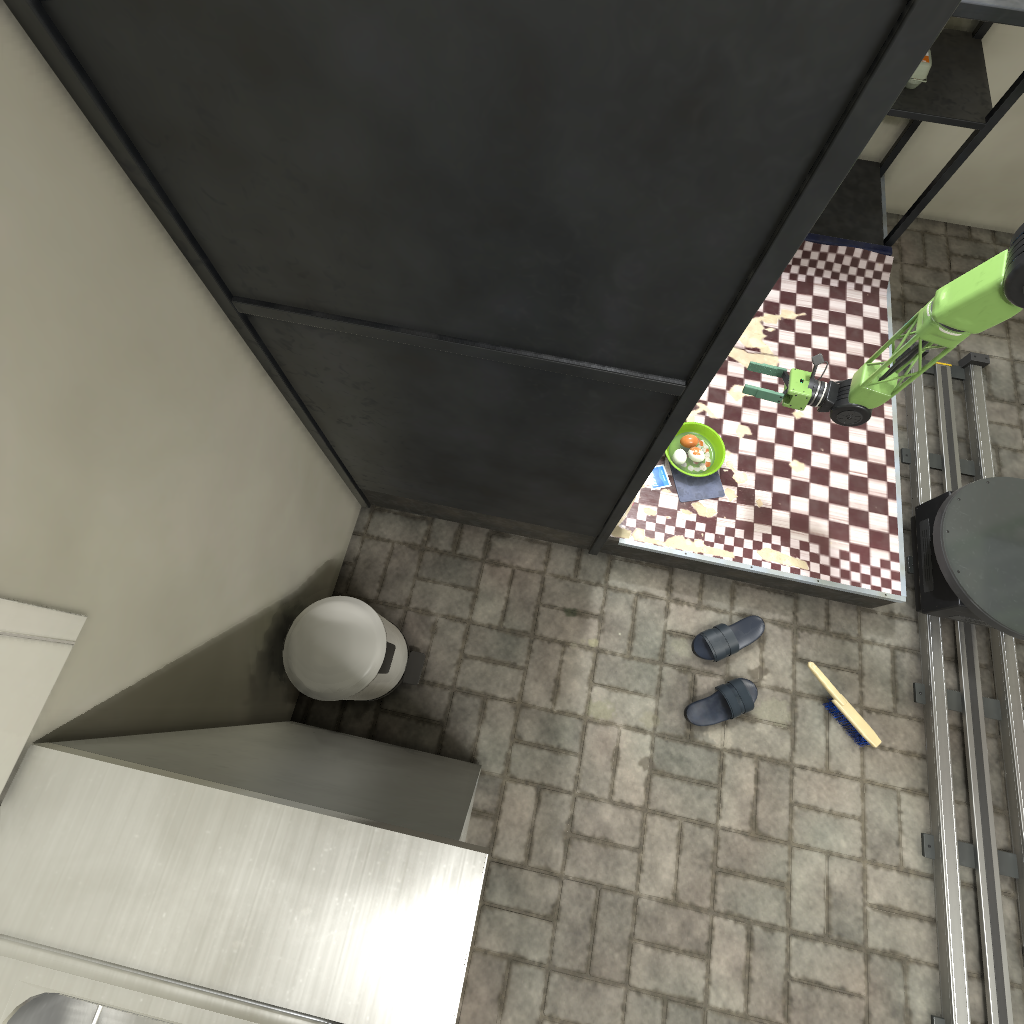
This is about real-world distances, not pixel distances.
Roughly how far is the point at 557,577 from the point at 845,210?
1.830 m

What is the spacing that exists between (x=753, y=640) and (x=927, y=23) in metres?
1.529

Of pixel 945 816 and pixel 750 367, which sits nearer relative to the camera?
pixel 750 367

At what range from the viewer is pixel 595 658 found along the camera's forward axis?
1.626 m

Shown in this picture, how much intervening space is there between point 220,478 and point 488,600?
35.95 inches

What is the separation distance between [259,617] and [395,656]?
1.184 ft

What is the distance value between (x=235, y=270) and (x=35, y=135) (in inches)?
10.50

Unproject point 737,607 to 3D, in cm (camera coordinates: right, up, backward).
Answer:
(73.0, -30.9, -168.8)

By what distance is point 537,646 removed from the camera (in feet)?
5.355

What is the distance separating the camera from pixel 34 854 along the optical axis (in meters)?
0.646

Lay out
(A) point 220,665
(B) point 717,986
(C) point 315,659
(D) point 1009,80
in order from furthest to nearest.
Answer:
(D) point 1009,80 → (B) point 717,986 → (C) point 315,659 → (A) point 220,665

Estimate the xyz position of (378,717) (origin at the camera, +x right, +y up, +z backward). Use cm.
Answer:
(-39.8, -61.2, -155.2)

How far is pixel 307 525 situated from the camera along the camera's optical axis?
139.0cm

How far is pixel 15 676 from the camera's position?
64.4 cm

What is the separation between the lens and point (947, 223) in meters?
2.289

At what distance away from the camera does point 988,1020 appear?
1.322 metres

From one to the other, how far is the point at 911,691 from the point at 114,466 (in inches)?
82.25

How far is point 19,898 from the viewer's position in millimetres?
630

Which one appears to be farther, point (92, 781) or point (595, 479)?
point (595, 479)

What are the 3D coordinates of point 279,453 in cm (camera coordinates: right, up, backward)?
(-52.3, 13.2, -117.2)

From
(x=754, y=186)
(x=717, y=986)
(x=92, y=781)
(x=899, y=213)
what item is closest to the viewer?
(x=754, y=186)

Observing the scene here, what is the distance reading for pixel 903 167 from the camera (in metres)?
2.126

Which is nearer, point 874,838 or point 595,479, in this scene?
point 595,479
